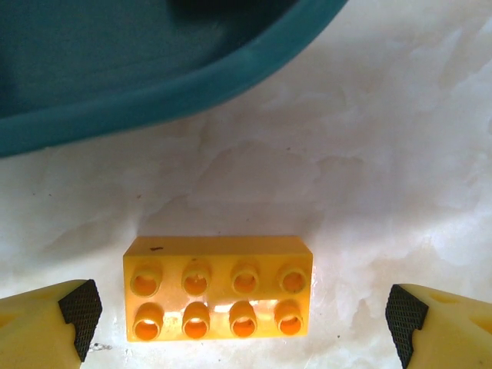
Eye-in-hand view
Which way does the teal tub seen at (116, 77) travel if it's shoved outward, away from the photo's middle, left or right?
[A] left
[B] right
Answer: [A]
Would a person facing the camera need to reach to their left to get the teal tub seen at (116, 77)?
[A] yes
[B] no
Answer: [B]
